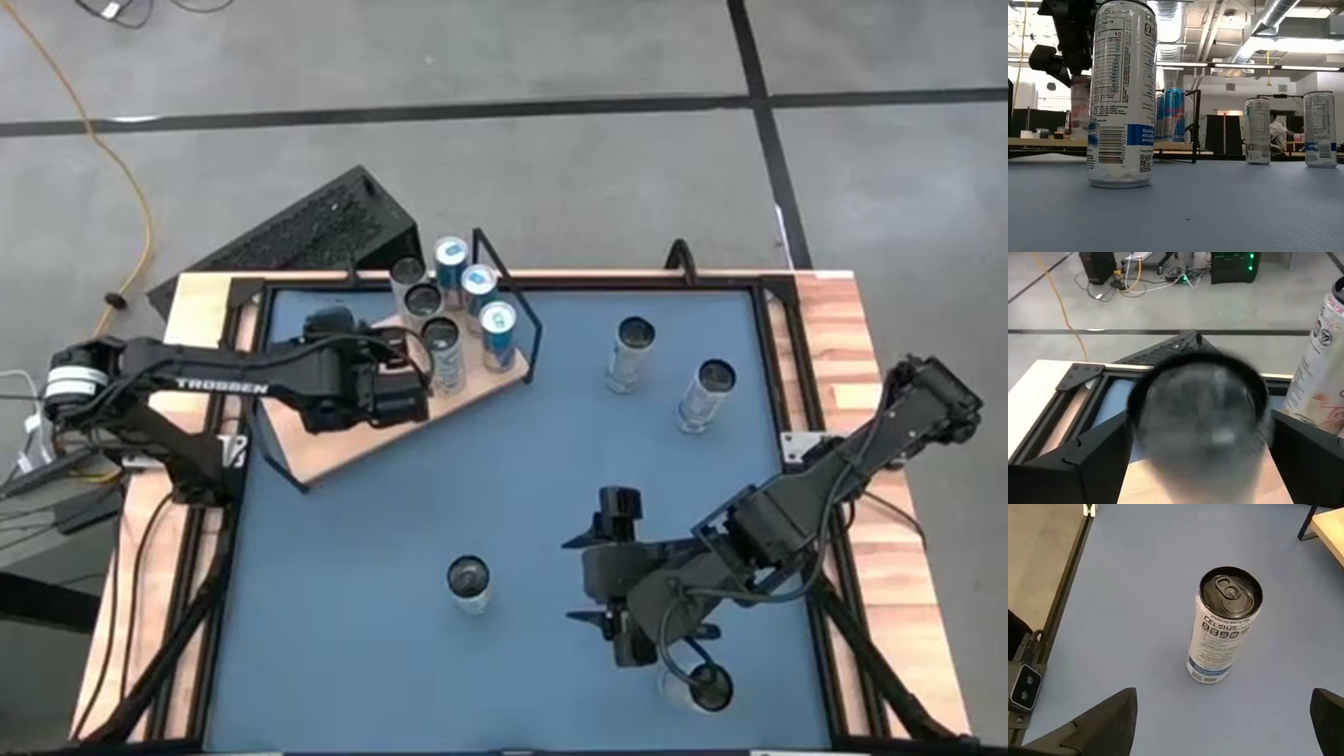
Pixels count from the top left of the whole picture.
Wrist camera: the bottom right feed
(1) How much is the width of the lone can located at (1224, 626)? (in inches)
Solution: 1.9
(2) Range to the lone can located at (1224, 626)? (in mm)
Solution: 230
